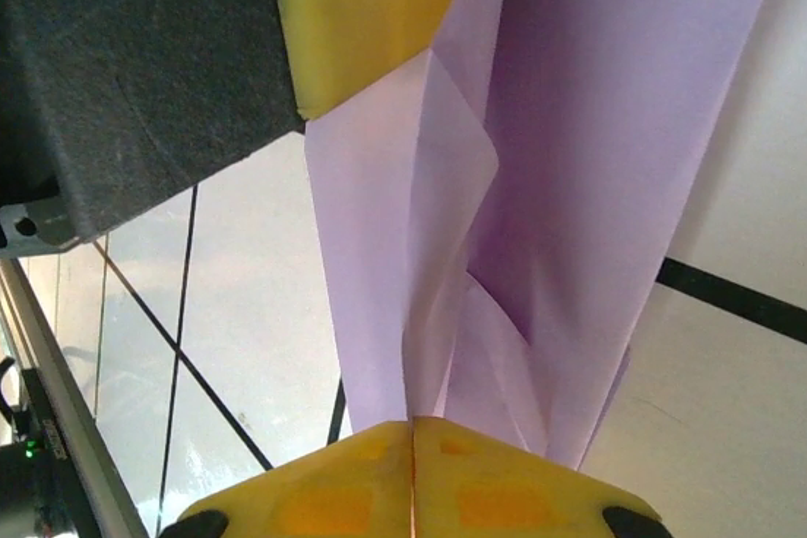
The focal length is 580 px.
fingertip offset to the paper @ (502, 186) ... right by 0.016 m, up by 0.034 m, forward by 0.029 m
